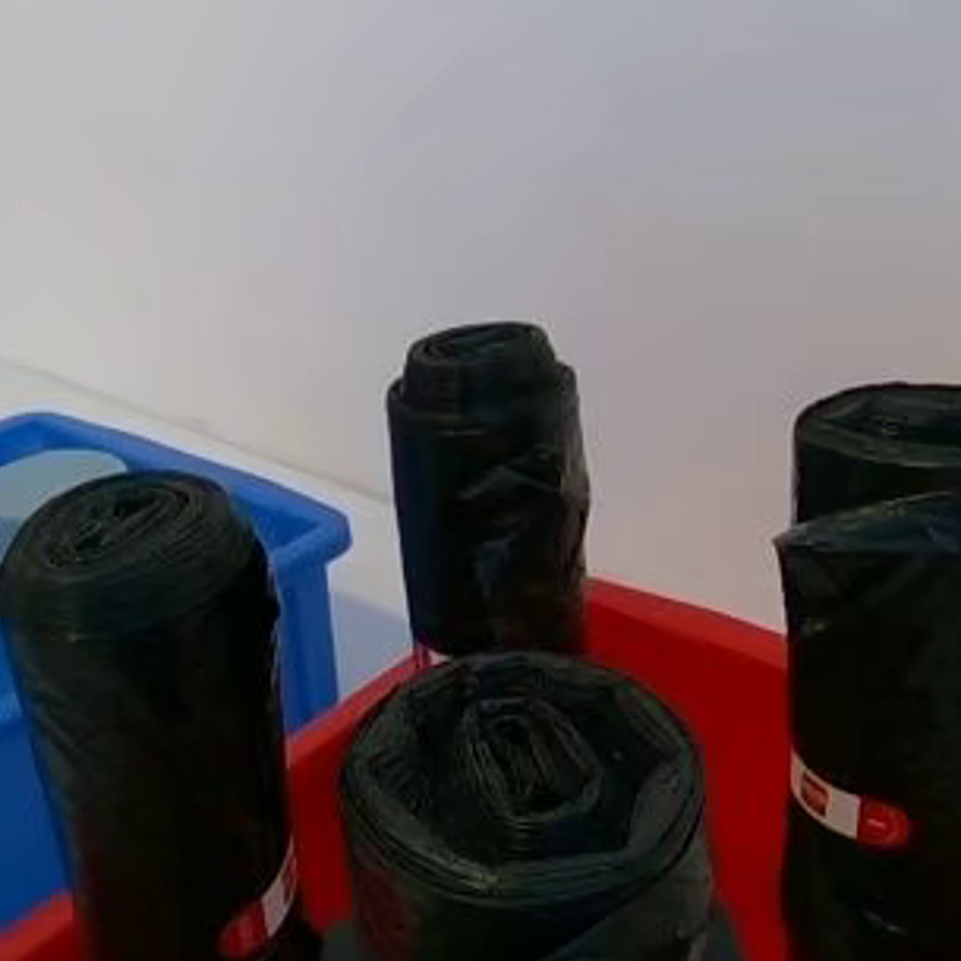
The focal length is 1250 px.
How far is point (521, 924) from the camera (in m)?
0.122
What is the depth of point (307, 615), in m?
0.388
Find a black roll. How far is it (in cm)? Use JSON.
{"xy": [521, 789], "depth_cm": 13.7}
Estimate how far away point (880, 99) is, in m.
0.339
